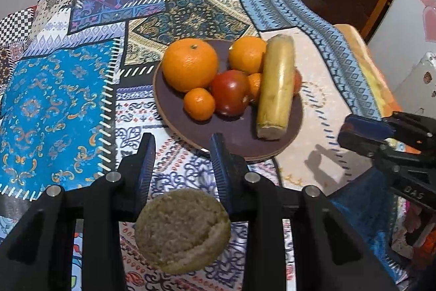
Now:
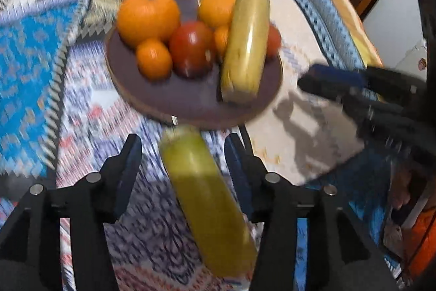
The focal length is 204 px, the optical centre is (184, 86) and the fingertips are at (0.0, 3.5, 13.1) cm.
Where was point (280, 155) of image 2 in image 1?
[302, 178]
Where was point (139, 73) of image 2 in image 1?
[186, 115]
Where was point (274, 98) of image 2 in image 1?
[297, 131]
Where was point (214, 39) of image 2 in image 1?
[249, 84]
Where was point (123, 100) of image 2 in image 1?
[173, 138]
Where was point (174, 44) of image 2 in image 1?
[216, 90]
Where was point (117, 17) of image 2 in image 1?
[160, 61]
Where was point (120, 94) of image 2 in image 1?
[169, 133]
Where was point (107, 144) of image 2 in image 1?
[161, 176]
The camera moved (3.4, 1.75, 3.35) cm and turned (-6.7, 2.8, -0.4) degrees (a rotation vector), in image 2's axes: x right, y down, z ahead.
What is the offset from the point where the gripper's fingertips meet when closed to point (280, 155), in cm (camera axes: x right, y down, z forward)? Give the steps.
In image 1: (302, 178)
Lens distortion: too large to triangulate
Estimated depth: about 16.8 cm
Right of the camera: about 9.0 cm
Down from the camera: about 6.5 cm
From the fingertips = (right, down, depth) - fingertips = (9.0, 6.5, 16.8) - (0.0, 3.5, 13.1) = (9.0, 3.0, 3.7) cm
Would the fingertips close on that exact spot? no
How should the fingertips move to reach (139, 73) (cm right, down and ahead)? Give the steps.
In image 1: (186, 115)
Lens distortion: small
Corrected for the turn = (186, 115) rotated by (6.7, -2.8, 0.4) degrees = (176, 91)
Parallax in x = 176 - 139 = 37 px
Pixels from centre = 176 - 184 = -8 px
Depth = (focal length * move right - pixels from centre * move ahead) / parallax = (204 * 3.4 - (-8) * 3.35) / 37 = (693.6 - (-26.8)) / 37 = 720.4 / 37 = 19.5 cm
Right of the camera = (x - centre x) * depth / focal length = (139 - 184) * 19.5 / 204 = -4.3 cm
Down from the camera = (y - centre y) * depth / focal length = (73 - 86) * 19.5 / 204 = -1.2 cm
From the fingertips = (right, down, depth) - fingertips = (-4.3, -1.2, 19.5) - (0.0, 3.5, 13.1) = (-4.3, -4.7, 6.4) cm
Would the fingertips close on that exact spot? no
